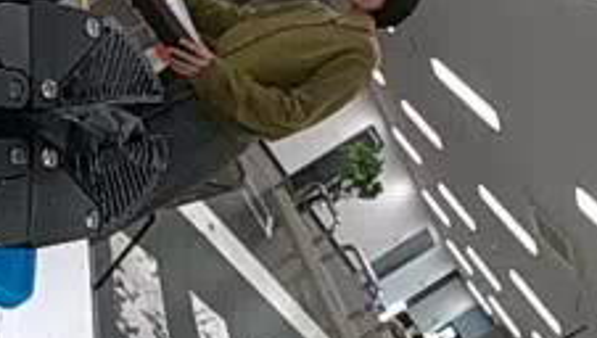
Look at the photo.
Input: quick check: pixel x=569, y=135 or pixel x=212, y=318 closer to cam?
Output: pixel x=212, y=318
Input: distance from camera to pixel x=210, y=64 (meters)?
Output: 1.48 metres
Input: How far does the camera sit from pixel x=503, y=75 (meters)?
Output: 4.78 metres
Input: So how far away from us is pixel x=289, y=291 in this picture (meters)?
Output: 6.34 metres
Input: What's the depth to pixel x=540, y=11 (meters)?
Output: 3.62 metres
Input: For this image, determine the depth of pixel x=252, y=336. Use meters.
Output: 4.01 metres
